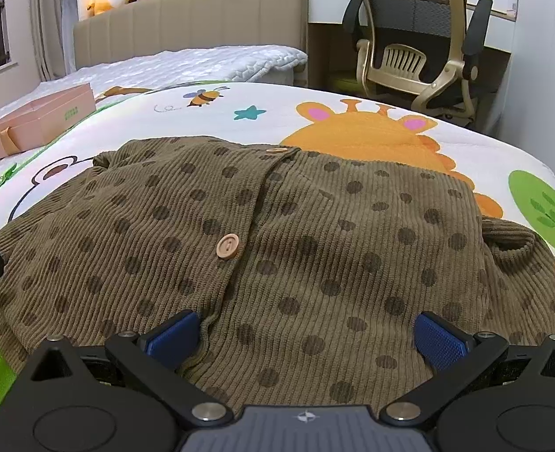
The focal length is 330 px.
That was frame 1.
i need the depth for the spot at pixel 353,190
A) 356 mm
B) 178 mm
B) 178 mm
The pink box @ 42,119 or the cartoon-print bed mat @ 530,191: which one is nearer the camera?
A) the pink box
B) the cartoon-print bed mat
B) the cartoon-print bed mat
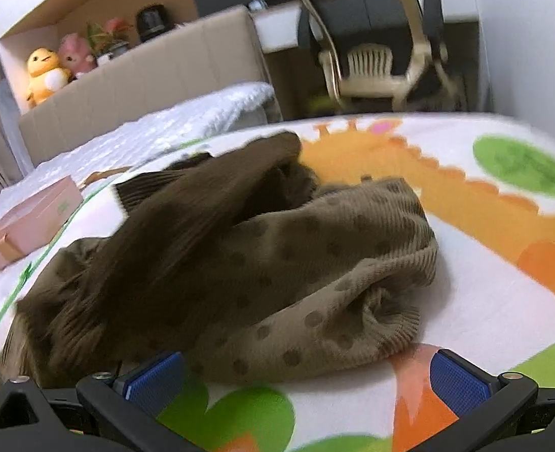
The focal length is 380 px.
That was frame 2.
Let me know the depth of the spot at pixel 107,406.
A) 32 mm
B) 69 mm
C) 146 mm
B) 69 mm
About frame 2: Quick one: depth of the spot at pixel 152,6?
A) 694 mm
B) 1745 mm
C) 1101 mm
B) 1745 mm
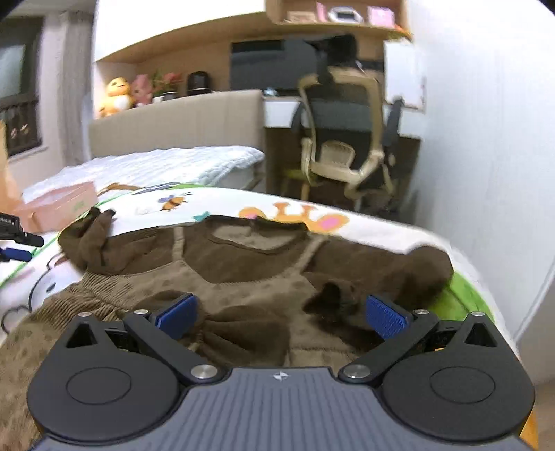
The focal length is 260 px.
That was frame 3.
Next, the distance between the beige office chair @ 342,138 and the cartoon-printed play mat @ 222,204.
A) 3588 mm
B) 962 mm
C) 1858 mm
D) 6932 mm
B) 962 mm
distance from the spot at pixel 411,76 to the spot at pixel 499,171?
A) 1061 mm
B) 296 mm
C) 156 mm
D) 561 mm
A) 1061 mm
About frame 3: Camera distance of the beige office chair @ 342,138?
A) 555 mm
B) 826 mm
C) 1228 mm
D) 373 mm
C) 1228 mm
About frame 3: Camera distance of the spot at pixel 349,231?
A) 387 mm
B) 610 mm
A) 387 mm
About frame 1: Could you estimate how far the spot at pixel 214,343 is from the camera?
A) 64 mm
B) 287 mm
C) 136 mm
C) 136 mm
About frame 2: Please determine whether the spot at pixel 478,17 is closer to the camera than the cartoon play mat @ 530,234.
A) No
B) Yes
A) No
